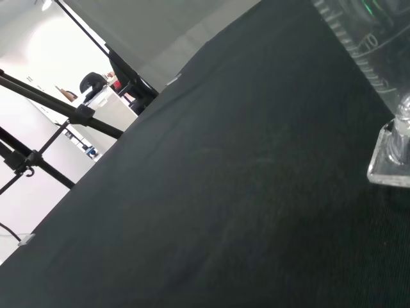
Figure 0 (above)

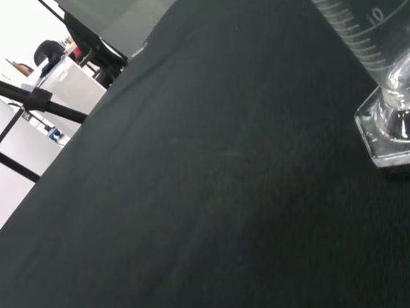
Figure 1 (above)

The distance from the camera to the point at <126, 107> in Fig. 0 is 2.84 m.
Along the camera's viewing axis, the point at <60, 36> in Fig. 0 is 6.96 m out.
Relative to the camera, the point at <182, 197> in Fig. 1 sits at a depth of 0.26 m.
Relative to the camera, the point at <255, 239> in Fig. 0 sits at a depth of 0.18 m.
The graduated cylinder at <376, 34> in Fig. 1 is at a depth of 0.14 m.
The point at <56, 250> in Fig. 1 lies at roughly 0.37 m from the camera.
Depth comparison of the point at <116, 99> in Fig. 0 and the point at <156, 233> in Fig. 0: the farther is the point at <116, 99> in Fig. 0.
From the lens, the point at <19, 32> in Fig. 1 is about 7.00 m away.
